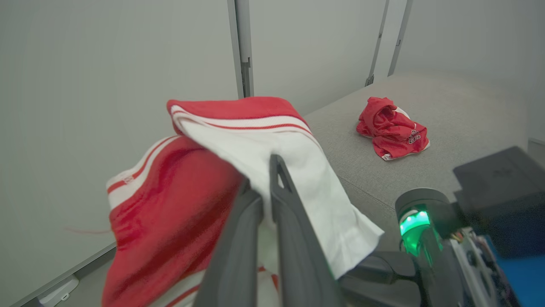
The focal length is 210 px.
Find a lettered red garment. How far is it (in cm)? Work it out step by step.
Position in the image: (391, 128)
Edge pixels: (363, 111), (416, 153)
Size in pixels = √((416 - 363)² + (153 - 111)²) = 68 px
Physical size ≈ 15.0 cm
Depth = focal length · physical size / size in pixels = 210 · 15.0 / 68 = 46.3 cm
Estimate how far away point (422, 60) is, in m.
1.224
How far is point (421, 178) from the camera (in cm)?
40.6
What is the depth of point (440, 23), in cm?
107.8
